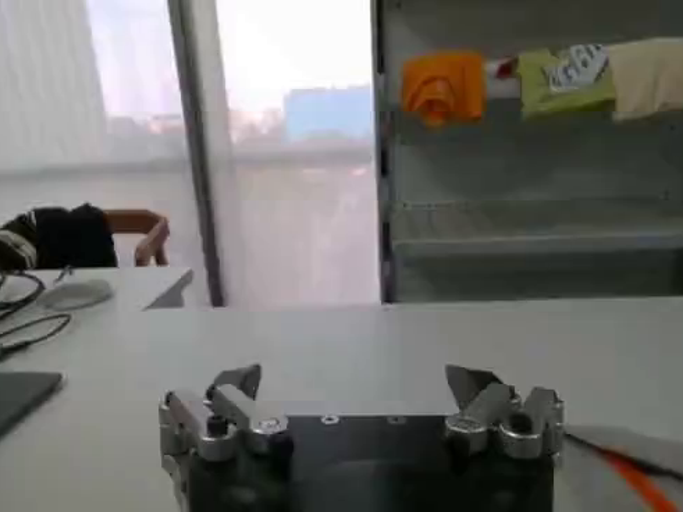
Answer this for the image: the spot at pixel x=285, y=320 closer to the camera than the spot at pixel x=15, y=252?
yes

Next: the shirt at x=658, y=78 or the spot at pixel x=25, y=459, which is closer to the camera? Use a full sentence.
Comparing the shirt at x=658, y=78 with the spot at pixel x=25, y=459, the nearer to the camera is the spot at pixel x=25, y=459.

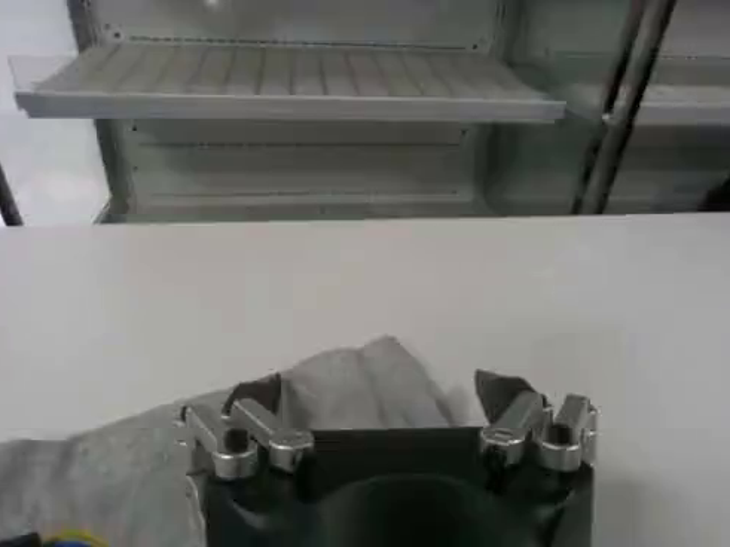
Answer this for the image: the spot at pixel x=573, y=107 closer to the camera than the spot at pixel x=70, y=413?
no

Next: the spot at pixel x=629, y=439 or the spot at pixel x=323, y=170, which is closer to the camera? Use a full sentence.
Comparing the spot at pixel x=629, y=439 with the spot at pixel x=323, y=170, the nearer to the camera is the spot at pixel x=629, y=439.

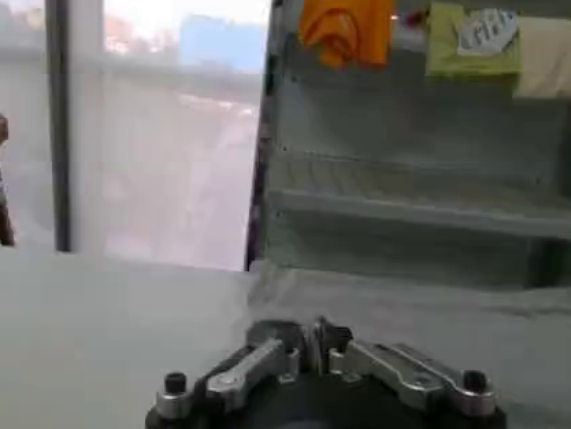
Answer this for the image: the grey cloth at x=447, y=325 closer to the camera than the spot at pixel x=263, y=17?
yes

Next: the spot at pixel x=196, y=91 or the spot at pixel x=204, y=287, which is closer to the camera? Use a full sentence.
Comparing the spot at pixel x=196, y=91 with the spot at pixel x=204, y=287, the nearer to the camera is the spot at pixel x=204, y=287.

